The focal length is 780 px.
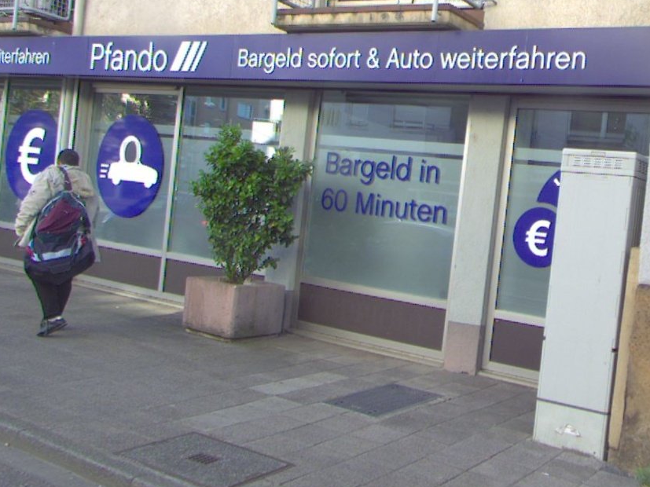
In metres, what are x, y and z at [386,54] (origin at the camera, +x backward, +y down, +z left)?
(-6.91, -1.61, -0.55)

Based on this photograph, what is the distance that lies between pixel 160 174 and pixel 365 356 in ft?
11.9

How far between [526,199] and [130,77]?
4.74m

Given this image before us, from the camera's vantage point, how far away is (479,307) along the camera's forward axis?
6.76 meters

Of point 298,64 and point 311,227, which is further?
point 311,227

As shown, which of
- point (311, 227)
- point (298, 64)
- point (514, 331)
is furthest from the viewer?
point (311, 227)

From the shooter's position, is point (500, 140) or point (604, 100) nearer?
point (604, 100)

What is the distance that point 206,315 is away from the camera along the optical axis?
302 inches

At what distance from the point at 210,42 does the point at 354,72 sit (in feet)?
6.23

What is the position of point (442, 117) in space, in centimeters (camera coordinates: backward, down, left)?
(-922, -146, -140)

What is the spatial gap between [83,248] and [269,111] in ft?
15.4

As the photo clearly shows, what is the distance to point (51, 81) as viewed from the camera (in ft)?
37.5

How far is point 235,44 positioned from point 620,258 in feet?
16.0

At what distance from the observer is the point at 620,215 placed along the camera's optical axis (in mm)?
4587

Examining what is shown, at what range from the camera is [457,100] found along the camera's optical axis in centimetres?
779

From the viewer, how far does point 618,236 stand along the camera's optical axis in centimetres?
461

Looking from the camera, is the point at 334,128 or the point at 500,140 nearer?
the point at 500,140

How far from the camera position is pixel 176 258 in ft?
30.8

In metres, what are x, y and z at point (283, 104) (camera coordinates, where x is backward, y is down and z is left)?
(-10.24, -1.71, 0.49)

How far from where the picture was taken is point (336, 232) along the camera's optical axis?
27.7 ft

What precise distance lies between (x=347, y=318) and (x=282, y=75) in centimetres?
235

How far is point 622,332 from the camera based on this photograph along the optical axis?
460 centimetres

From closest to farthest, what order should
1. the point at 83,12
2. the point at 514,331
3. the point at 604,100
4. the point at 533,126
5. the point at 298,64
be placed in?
the point at 604,100 < the point at 514,331 < the point at 533,126 < the point at 298,64 < the point at 83,12
